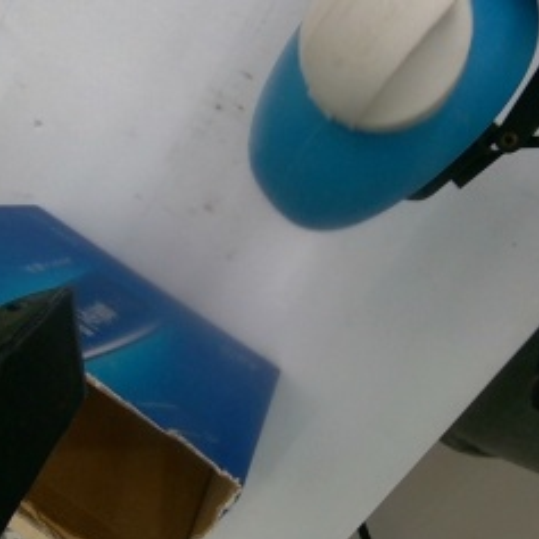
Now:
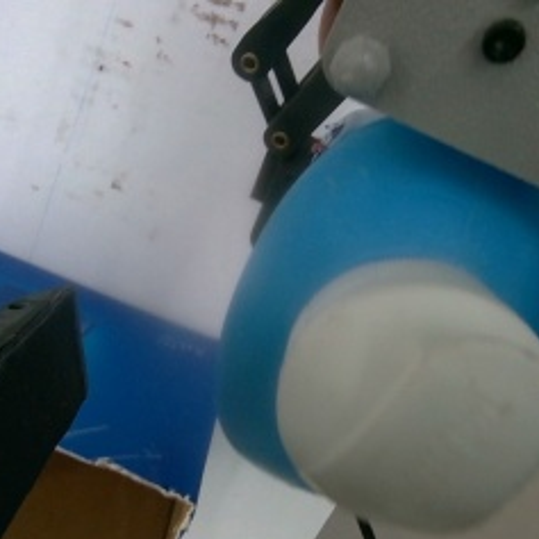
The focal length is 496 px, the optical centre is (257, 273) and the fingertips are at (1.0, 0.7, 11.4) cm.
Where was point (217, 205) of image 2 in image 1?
[289, 240]
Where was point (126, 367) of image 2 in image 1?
[192, 363]
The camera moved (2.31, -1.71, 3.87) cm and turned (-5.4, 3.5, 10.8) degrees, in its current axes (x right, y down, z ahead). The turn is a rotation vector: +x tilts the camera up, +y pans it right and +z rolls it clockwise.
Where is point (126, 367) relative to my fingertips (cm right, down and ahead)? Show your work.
Match in image 1: (192, 363)
Lens distortion: small
With the camera's turn undone = (192, 363) rotated by (5.4, -3.5, -10.8) degrees = (176, 330)
Parallax in x = 176 - 126 = 50 px
Pixels from centre = 176 - 257 = -81 px
Depth = (focal length * move right - pixels from centre * move ahead) / parallax = (496 * 2.31 - (-81) * 3.87) / 50 = (1145.76 - (-313.47)) / 50 = 1459.23 / 50 = 29.2 cm
Right of the camera = (x - centre x) * depth / focal length = (126 - 257) * 29.2 / 496 = -7.7 cm
Down from the camera = (y - centre y) * depth / focal length = (367 - 273) * 29.2 / 496 = 5.5 cm
Offset = (right, down, depth) - fingertips = (-7.7, 5.5, 29.2) - (1.0, 0.7, 11.4) = (-8.7, 4.8, 17.8) cm
Between the fingers? no
